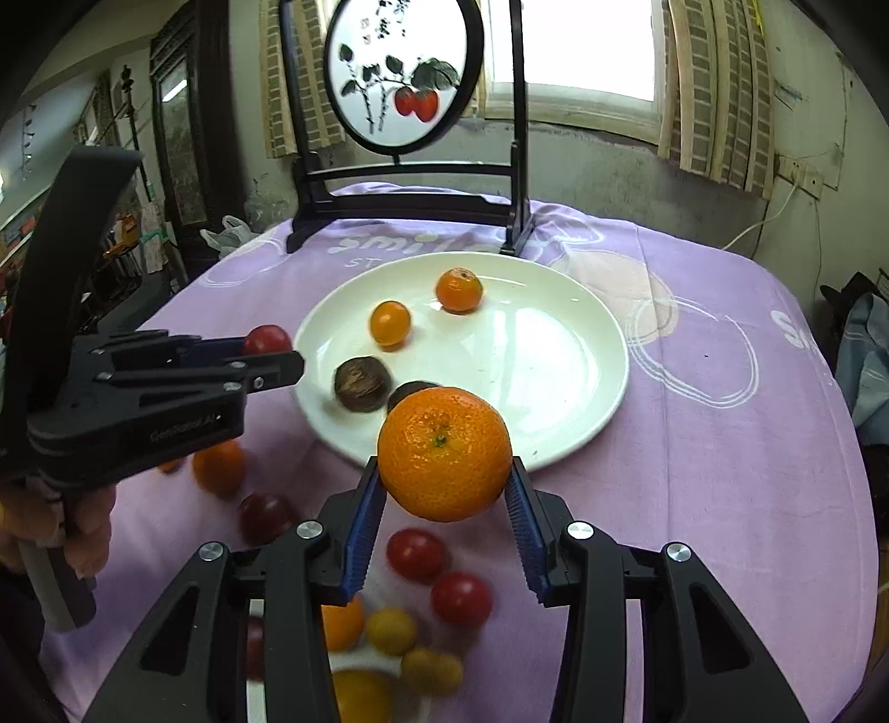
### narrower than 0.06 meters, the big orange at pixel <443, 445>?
yes

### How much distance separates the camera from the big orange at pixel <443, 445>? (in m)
0.101 meters

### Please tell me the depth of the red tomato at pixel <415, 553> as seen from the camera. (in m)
0.149 meters

